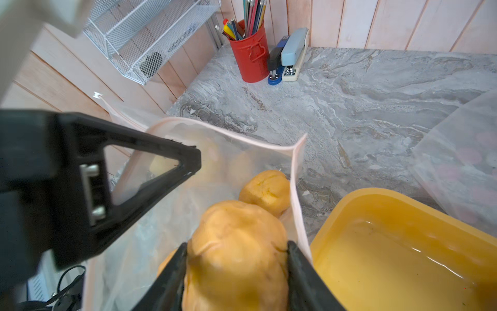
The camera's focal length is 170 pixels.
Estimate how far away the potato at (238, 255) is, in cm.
8.4
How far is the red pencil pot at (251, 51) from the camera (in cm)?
42.1
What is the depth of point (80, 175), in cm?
7.6
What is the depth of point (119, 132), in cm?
9.1
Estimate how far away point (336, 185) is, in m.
0.30
